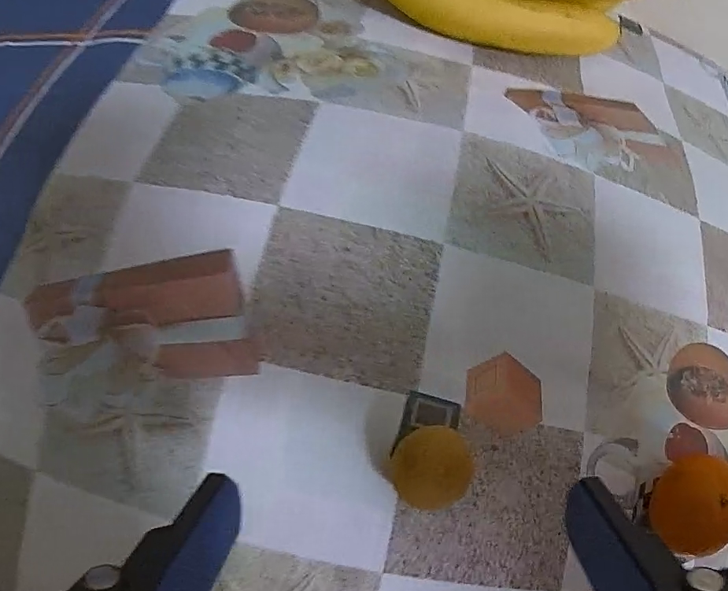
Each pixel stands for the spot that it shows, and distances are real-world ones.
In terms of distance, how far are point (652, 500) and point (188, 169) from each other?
0.23 m

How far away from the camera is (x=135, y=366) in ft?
0.53

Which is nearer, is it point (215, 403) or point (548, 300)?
point (215, 403)

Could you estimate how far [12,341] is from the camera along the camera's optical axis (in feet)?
0.52

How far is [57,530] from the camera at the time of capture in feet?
0.44

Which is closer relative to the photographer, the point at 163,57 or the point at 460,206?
the point at 460,206

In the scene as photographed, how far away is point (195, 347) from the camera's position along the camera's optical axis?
0.541ft

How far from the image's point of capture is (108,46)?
229mm

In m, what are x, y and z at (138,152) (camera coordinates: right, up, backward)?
(-0.102, 0.067, -0.196)

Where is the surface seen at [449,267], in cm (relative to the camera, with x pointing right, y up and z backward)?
(3.3, 1.1, -18.4)

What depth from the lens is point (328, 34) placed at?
237 millimetres

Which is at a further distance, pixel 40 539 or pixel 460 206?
pixel 460 206

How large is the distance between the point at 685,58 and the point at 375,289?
1.060 feet

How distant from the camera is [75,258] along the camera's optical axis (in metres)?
0.17

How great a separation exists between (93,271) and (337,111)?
0.415 ft

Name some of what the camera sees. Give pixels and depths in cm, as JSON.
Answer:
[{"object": "small yellow fruit", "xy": [430, 467], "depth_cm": 13.5}]

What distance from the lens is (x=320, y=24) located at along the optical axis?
24.1cm

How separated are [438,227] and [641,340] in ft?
0.33
